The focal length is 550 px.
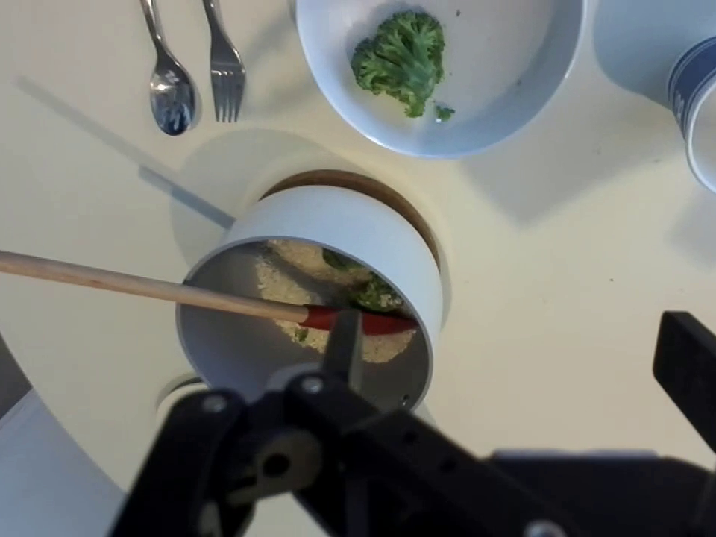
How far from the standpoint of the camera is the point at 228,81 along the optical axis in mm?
442

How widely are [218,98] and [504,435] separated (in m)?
0.439

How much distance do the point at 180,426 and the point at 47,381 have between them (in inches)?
27.70

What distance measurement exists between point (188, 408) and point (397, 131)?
1.066ft

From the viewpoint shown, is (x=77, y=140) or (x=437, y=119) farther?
(x=77, y=140)

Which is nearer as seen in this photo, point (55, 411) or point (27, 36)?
point (27, 36)

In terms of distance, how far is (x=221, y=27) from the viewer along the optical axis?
0.421 m

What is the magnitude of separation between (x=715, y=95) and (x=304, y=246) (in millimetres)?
337

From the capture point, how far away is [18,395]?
2020 millimetres

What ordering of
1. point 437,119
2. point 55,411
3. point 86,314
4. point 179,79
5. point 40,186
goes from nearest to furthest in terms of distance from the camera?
point 437,119 < point 179,79 < point 40,186 < point 86,314 < point 55,411

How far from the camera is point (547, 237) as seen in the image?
44.7cm

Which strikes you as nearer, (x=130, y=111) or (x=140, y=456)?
(x=130, y=111)

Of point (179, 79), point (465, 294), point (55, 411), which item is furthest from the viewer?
point (55, 411)

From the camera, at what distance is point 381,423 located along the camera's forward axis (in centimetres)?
9.5

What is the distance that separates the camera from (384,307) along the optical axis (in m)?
0.478

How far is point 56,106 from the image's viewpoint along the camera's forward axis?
48.9 cm

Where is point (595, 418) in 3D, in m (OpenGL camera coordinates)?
(0.243, -0.154, -0.541)

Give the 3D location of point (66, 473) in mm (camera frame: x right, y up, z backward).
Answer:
(-690, -490, -1369)

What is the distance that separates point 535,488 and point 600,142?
1.222ft

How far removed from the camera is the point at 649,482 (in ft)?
0.281

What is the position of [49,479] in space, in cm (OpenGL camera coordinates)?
(-71.7, -49.6, -135.0)

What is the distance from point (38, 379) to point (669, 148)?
73.4 cm

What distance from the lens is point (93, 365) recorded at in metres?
0.672
